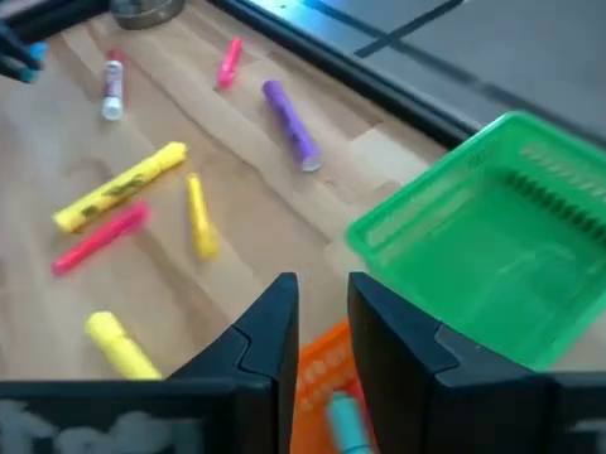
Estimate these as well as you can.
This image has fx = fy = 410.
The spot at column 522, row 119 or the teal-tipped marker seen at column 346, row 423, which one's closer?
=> The teal-tipped marker seen at column 346, row 423
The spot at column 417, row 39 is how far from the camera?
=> 193 cm
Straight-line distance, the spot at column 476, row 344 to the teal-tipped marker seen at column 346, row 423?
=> 15 cm
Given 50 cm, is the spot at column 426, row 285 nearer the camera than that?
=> Yes
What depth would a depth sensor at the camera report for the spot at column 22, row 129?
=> 43 cm
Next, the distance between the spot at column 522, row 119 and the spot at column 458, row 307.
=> 13 cm
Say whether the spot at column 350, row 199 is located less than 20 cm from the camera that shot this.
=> No
